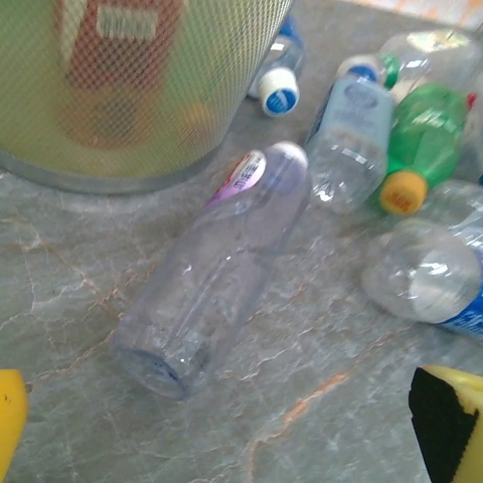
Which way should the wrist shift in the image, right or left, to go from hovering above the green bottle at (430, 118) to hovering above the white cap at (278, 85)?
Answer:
left
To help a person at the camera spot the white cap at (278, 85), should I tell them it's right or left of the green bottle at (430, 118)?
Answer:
left
